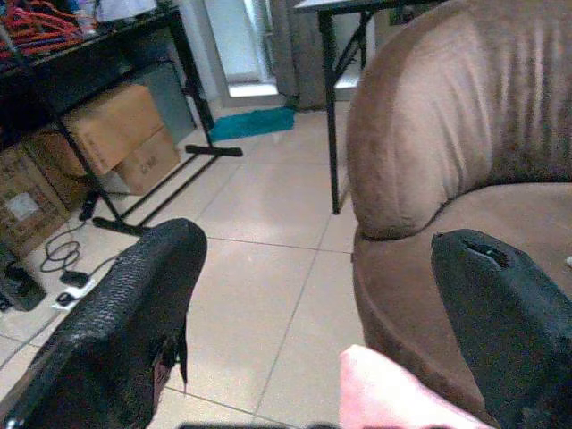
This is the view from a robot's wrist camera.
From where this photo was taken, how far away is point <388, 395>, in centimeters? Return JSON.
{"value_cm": 52.3}

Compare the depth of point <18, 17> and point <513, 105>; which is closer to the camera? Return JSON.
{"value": "point <513, 105>"}

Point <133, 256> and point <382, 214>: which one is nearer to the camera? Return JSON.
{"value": "point <133, 256>"}

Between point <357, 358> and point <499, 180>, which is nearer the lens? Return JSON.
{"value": "point <357, 358>"}

